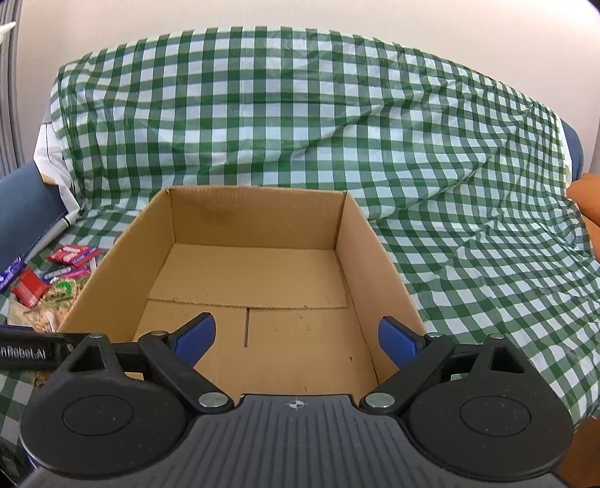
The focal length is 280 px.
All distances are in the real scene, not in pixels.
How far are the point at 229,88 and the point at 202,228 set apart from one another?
360 millimetres

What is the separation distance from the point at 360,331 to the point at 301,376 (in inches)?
3.68

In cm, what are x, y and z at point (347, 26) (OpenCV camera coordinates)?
(13.2, -60.5, 60.5)

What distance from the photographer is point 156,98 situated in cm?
54.0

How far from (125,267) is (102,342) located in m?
0.227

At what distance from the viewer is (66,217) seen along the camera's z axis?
17.15 inches

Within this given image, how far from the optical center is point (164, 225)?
38.4cm

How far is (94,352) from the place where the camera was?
6.9 cm

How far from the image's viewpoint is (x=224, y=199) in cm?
40.1

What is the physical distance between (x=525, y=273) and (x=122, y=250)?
2.410 feet

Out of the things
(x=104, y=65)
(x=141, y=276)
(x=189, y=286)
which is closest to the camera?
(x=141, y=276)

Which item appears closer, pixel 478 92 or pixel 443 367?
pixel 443 367

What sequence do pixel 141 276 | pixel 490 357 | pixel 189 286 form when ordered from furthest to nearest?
pixel 189 286
pixel 141 276
pixel 490 357

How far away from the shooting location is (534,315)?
374 mm

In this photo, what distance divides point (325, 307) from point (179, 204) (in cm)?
26.1

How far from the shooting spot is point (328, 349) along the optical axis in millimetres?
292

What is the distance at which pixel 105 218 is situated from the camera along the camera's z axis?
1.700 feet

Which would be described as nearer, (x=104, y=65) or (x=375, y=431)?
(x=375, y=431)

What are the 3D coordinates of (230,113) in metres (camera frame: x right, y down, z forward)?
(-0.157, -0.299, 0.583)

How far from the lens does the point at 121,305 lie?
239 millimetres

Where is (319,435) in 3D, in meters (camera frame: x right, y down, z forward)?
(0.004, 0.037, 0.045)

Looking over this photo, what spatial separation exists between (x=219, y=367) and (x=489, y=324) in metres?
0.400

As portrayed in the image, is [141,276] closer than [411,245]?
Yes
